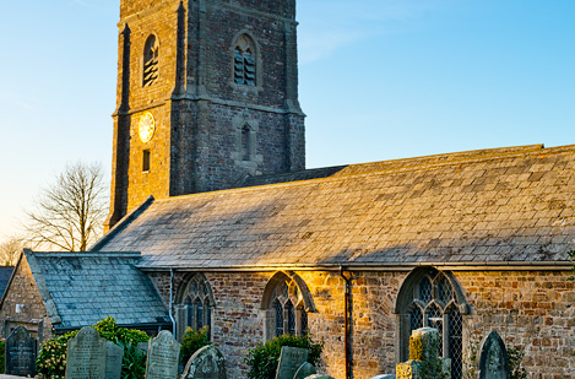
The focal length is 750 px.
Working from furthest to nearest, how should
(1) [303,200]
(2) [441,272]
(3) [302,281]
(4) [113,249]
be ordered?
(4) [113,249], (1) [303,200], (3) [302,281], (2) [441,272]

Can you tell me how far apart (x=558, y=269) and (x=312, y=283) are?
667 cm

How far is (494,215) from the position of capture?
1551cm

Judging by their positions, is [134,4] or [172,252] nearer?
[172,252]

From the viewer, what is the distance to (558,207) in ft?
47.2

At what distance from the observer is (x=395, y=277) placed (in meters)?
16.0

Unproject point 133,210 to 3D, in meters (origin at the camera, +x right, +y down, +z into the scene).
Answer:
(-6.09, 0.85, 31.32)

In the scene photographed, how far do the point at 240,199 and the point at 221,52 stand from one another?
361 inches

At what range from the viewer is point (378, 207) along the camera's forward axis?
18955 mm

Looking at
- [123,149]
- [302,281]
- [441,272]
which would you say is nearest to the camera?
[441,272]

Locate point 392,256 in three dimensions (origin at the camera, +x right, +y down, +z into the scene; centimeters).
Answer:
(228, 146, 1611)

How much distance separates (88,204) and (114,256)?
2574cm

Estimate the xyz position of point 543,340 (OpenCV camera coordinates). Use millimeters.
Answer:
(4633, 2744, 13090)

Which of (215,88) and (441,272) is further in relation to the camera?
(215,88)

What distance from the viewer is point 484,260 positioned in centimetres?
1406

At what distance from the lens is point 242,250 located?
20889mm

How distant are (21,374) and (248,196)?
8971 mm

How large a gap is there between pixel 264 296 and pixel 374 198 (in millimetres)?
3812

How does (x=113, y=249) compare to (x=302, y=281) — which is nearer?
(x=302, y=281)

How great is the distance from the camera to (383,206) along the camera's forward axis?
18.9 m

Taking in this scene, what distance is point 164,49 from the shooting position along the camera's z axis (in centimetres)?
3241

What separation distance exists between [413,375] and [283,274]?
12152 mm

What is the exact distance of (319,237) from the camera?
750 inches
